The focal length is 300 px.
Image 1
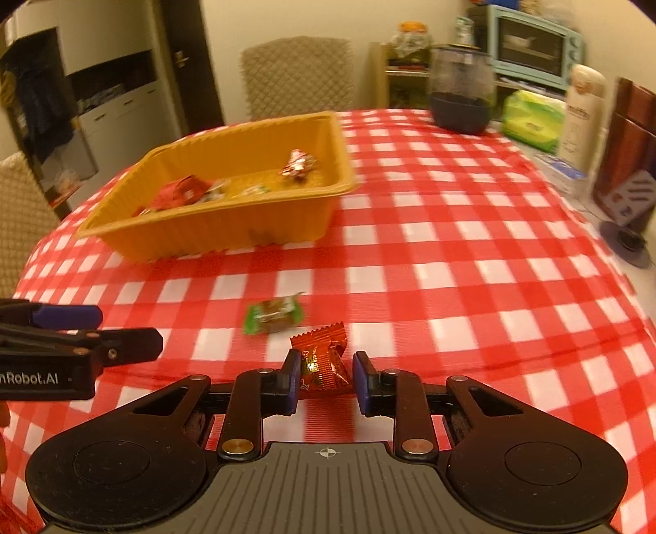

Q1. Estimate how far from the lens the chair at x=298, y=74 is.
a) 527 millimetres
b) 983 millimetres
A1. b)

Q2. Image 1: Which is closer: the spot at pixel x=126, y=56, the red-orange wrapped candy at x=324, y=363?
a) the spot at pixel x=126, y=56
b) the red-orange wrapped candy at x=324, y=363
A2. b)

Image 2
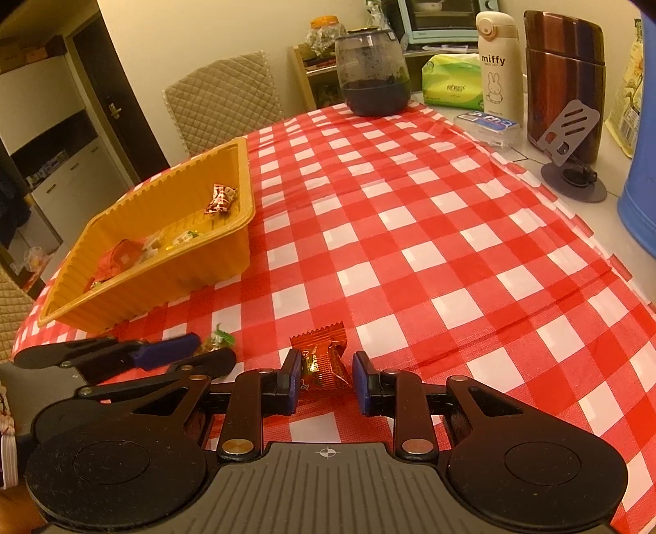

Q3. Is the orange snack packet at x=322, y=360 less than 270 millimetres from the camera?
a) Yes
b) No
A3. a)

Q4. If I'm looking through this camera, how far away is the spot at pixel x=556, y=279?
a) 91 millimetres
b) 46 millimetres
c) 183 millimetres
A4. c)

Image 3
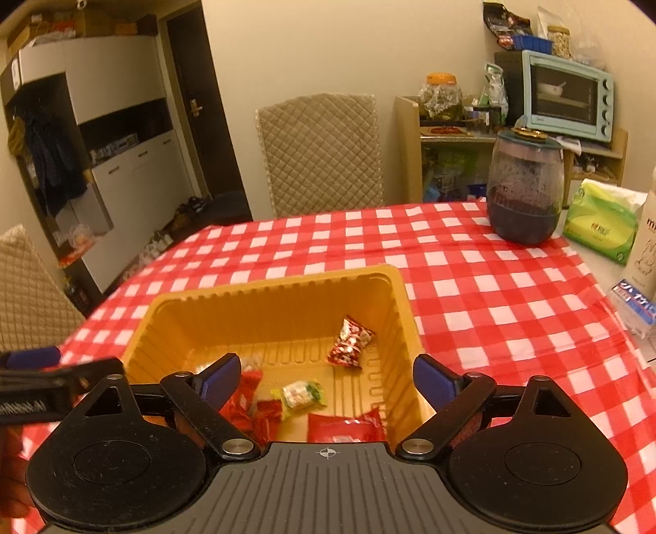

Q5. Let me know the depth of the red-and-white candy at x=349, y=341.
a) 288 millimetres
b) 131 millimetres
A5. a)

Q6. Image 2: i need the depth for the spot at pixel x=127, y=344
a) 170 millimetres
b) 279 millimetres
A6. a)

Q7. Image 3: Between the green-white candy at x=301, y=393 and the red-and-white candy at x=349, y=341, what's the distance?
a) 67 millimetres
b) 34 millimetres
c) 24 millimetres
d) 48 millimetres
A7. a)

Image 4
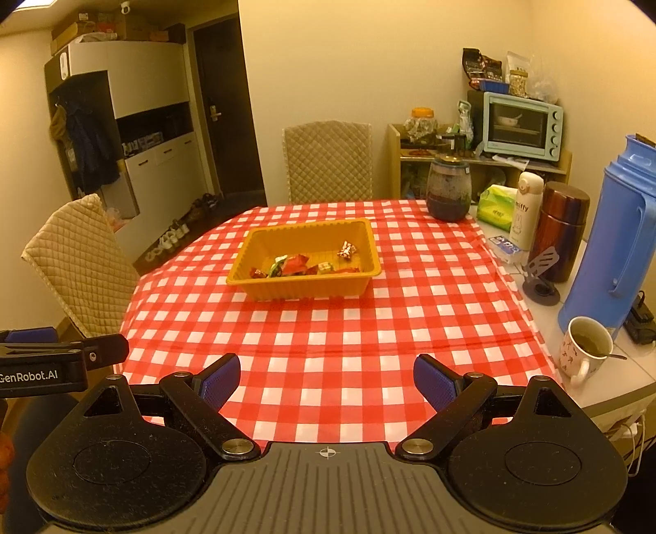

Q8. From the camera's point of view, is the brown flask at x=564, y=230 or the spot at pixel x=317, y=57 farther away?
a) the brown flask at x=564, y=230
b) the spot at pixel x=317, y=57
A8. b)

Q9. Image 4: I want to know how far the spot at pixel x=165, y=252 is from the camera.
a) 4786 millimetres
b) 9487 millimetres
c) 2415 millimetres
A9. c)

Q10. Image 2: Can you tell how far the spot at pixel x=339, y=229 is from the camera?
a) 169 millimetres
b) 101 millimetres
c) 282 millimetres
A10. c)

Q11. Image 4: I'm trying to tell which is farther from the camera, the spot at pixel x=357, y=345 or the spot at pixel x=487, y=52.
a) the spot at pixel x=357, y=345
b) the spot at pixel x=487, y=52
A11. b)

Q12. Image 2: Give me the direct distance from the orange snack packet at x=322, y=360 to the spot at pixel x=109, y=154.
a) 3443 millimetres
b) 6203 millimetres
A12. a)

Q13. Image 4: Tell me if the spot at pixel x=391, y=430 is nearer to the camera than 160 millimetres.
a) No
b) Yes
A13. a)

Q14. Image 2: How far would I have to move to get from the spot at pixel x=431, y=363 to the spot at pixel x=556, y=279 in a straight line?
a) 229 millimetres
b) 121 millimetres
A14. b)

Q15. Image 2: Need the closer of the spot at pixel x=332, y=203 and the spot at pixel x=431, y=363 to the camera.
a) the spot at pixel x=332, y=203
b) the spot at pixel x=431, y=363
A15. b)

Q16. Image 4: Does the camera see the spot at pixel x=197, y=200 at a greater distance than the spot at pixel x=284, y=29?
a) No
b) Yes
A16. b)

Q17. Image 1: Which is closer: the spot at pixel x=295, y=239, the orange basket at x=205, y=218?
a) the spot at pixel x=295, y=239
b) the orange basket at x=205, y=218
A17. b)

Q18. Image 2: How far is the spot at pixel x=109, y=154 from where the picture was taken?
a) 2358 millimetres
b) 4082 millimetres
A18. a)

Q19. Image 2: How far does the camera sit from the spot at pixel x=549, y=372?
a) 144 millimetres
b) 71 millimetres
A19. a)

